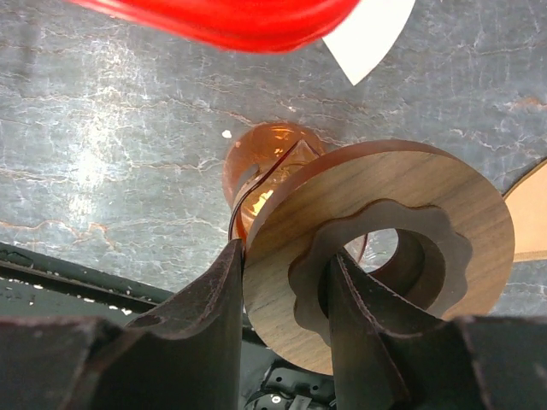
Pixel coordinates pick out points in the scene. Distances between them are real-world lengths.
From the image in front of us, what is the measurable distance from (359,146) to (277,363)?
0.30 meters

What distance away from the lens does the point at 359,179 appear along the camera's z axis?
0.11 meters

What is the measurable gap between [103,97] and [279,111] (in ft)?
0.43

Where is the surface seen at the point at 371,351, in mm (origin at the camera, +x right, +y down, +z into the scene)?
(18, 27, 66)

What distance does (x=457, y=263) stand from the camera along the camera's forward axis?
0.13 m

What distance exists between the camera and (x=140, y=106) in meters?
0.28

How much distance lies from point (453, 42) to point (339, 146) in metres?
0.12

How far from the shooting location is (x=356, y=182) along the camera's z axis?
113 millimetres

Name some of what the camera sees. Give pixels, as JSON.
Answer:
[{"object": "amber glass carafe", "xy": [261, 162]}, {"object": "dark wooden ring", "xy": [444, 196]}]

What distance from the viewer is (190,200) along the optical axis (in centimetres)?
30.9

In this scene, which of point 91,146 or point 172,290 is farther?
point 172,290

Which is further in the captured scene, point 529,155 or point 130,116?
point 529,155

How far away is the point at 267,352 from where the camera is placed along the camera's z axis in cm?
36.1

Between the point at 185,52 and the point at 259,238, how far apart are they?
20.5 cm

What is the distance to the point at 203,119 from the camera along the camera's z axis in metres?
0.29

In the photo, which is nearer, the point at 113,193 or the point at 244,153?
the point at 244,153

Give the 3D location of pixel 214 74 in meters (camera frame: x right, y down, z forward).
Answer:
(-0.044, -0.098, 0.280)

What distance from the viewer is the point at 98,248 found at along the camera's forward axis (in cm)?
31.7
